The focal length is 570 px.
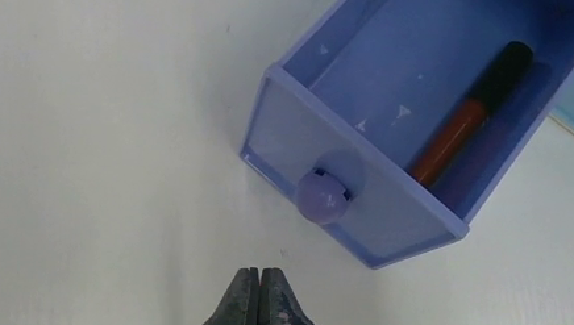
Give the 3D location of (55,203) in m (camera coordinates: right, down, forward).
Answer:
(-0.089, 0.016, 0.214)

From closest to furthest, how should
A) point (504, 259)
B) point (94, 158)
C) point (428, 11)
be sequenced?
1. point (94, 158)
2. point (504, 259)
3. point (428, 11)

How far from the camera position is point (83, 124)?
226mm

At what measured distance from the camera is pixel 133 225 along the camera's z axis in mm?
217

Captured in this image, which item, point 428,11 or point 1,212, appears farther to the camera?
point 428,11

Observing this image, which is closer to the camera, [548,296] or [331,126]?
[331,126]

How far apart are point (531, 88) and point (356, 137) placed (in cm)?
9.8

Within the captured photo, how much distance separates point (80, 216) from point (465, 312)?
159mm

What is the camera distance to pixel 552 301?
0.792 feet

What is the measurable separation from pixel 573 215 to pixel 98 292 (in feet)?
0.679

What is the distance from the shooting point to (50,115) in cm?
22.5

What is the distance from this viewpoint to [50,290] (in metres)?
0.203

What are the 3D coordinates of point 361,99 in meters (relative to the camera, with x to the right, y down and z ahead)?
(0.032, -0.027, 0.251)

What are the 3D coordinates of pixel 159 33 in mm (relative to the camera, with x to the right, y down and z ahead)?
(-54, -55, 246)

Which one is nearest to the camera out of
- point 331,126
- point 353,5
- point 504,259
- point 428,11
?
point 331,126

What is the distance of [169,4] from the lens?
25.1 centimetres

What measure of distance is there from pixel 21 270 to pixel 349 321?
0.126m

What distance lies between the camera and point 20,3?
237 mm

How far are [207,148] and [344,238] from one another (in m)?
0.067

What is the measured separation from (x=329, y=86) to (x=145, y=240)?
0.102 metres

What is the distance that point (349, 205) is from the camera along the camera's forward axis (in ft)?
0.657

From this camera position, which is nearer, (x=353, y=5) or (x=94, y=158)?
(x=353, y=5)

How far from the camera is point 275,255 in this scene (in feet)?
0.735
